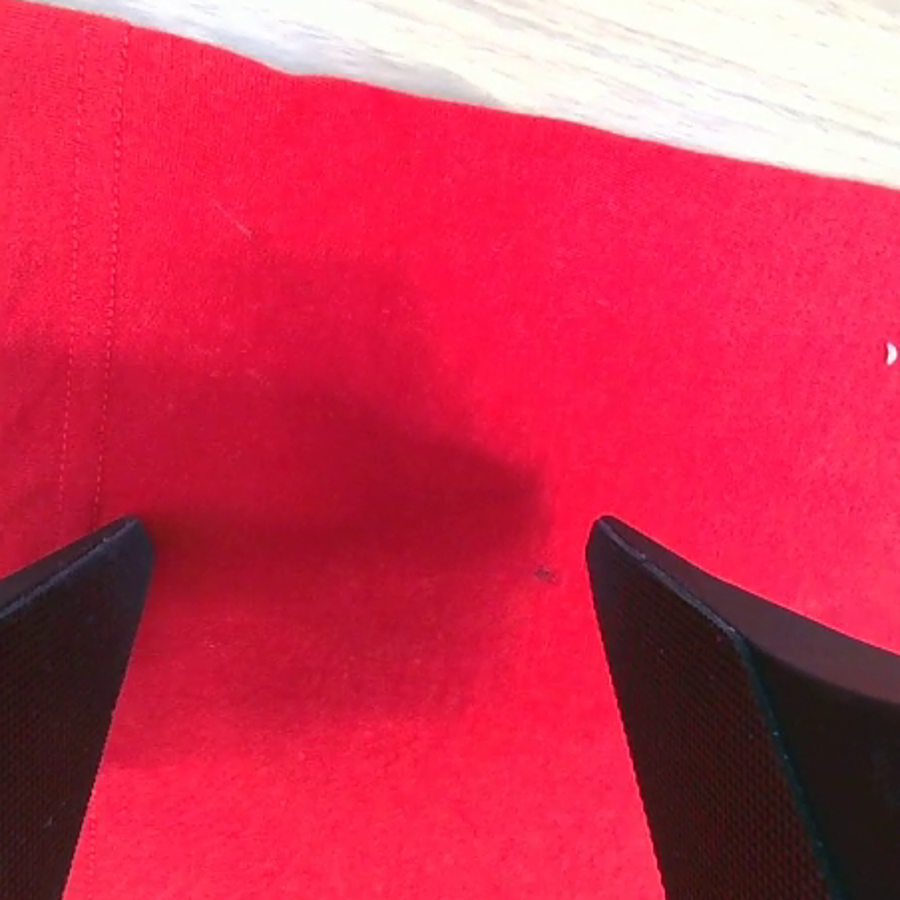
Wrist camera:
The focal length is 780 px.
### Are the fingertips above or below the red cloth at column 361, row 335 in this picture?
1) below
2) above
1

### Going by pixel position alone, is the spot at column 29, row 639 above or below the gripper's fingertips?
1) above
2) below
2

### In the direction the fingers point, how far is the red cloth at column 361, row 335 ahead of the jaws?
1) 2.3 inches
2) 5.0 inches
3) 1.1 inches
3

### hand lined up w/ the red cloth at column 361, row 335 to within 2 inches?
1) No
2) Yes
2

